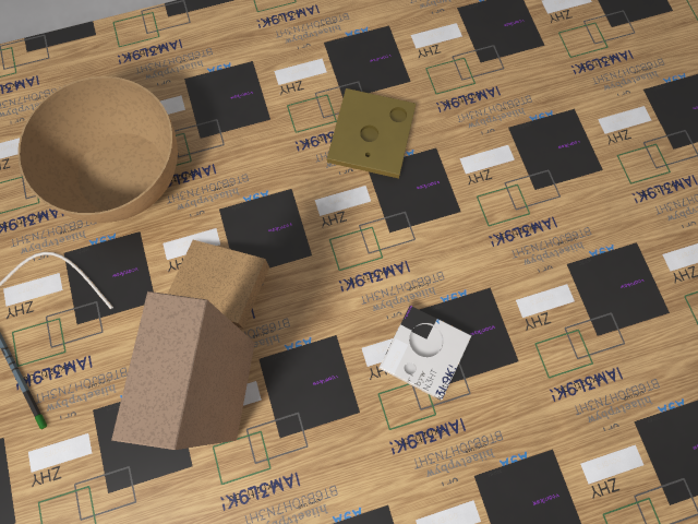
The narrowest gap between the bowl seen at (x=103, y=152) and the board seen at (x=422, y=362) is 28.5 cm.
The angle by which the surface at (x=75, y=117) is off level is 67°.
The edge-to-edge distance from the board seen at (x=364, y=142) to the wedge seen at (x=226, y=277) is 14.0 cm.
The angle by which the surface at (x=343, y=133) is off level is 0°.
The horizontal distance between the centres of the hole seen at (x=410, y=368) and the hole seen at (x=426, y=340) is 3.4 cm.
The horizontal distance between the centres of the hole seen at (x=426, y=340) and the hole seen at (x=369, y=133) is 24.5 cm.
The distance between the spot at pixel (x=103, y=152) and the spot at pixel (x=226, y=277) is 21.8 cm.
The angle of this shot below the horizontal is 74°.
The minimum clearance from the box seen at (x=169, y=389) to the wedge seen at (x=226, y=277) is 1.3 cm.
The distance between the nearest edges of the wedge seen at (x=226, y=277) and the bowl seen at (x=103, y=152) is 5.6 cm.
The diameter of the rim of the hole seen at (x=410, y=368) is 1.2 cm.
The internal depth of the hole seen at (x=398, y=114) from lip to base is 0.6 cm.
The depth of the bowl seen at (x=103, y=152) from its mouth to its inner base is 7.0 cm.
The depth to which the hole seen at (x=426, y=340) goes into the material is 0.7 cm.
